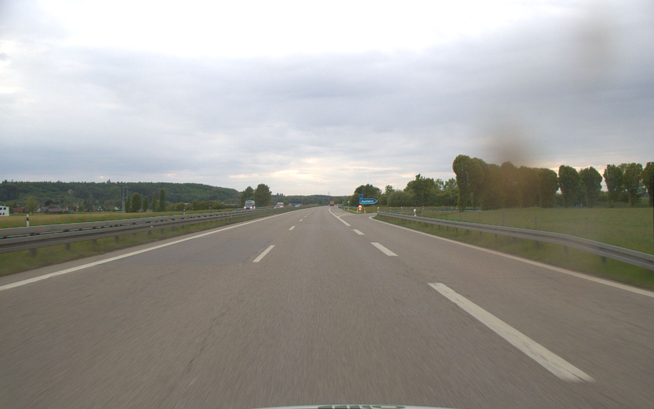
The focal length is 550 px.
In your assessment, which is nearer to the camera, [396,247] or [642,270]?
[642,270]

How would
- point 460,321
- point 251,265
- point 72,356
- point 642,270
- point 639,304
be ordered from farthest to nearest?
point 251,265, point 642,270, point 639,304, point 460,321, point 72,356

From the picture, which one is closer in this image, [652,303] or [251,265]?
[652,303]

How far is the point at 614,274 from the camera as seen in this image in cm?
1207

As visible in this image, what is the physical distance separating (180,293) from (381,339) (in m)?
4.47

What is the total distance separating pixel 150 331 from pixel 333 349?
7.64 feet

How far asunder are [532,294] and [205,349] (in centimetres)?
609

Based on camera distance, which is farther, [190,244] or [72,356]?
[190,244]

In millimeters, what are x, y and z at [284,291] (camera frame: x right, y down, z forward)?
(-846, 1531, 9782)

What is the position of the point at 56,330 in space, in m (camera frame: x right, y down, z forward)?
(-3.35, 1.49, 6.67)

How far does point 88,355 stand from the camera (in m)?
5.52

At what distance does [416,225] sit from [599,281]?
2555cm

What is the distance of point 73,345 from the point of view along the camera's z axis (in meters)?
5.95

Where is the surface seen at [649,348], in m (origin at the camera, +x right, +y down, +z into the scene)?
(3.41, 1.50, 5.90)

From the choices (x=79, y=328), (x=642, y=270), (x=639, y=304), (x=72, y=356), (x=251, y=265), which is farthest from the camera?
(x=251, y=265)

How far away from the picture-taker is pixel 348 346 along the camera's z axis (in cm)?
597

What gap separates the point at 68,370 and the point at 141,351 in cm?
78

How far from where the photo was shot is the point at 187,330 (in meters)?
6.72

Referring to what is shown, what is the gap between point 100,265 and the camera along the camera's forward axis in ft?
45.6

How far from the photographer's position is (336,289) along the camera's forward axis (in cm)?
1012

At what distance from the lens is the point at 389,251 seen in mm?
18285

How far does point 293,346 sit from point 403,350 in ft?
3.89

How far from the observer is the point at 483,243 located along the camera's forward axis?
2123 cm
